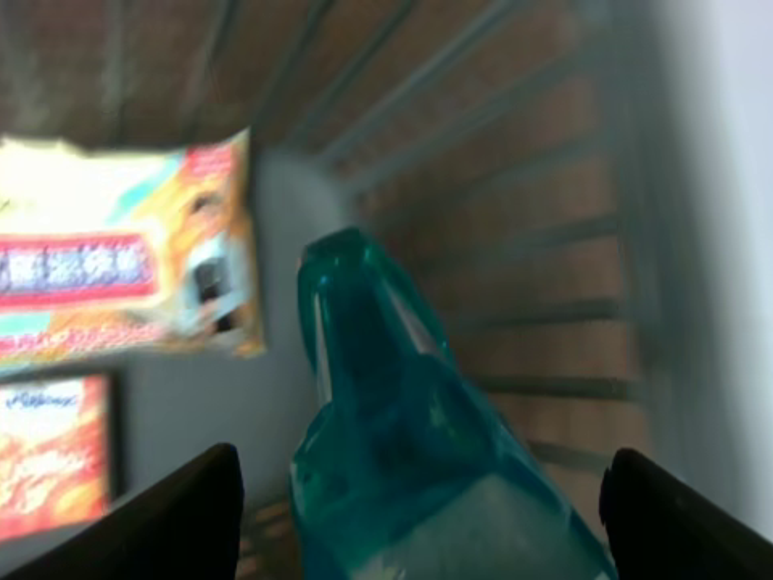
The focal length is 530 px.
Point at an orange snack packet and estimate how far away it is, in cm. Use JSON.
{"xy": [41, 419], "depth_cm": 26.2}
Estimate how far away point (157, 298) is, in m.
0.28
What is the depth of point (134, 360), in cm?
30.8
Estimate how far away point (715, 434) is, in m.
0.20
